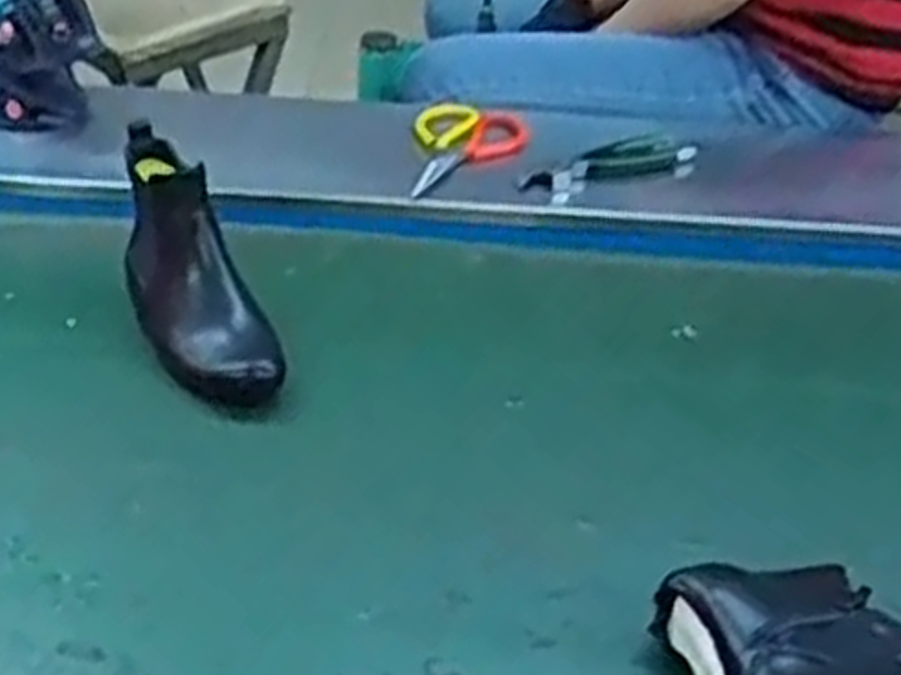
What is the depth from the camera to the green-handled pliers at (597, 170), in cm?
130.5
